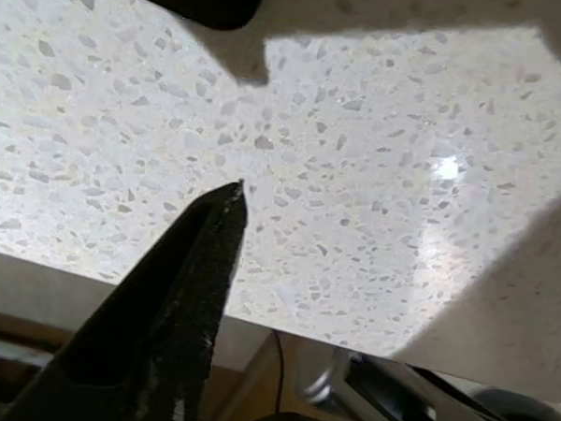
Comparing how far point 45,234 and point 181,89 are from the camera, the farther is point 45,234.
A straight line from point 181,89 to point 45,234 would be 6.5 cm long.
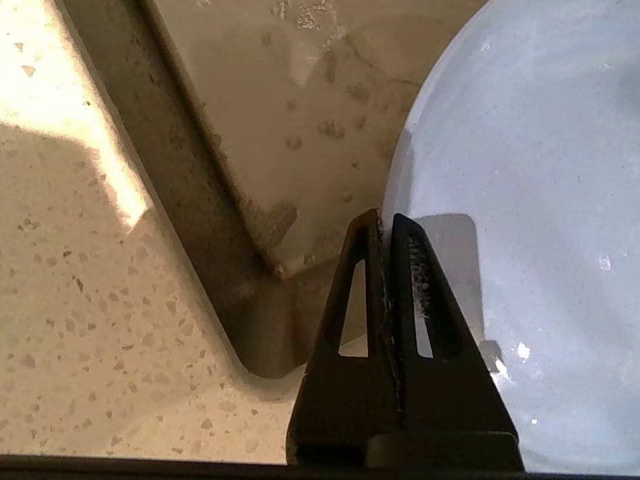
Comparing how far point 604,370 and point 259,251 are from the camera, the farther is point 259,251.
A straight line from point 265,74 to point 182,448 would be 27.2 cm long.
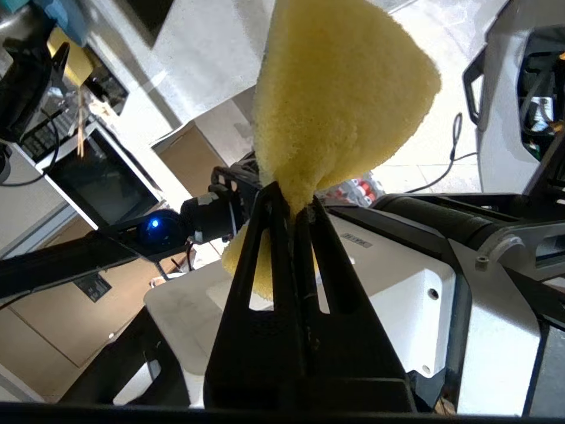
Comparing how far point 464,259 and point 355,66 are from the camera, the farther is point 464,259.
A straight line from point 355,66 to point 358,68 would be 0.1 cm long.
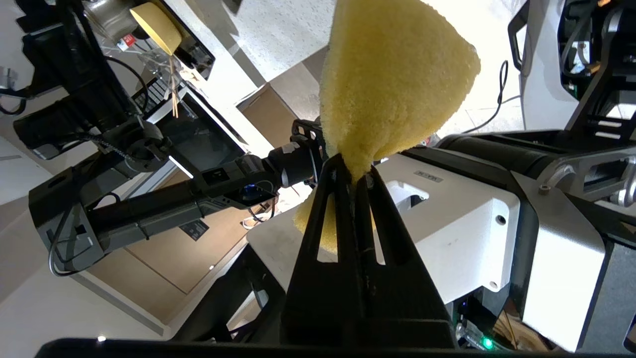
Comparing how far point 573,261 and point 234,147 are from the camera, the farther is point 234,147.
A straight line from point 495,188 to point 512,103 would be 93.7 cm long.
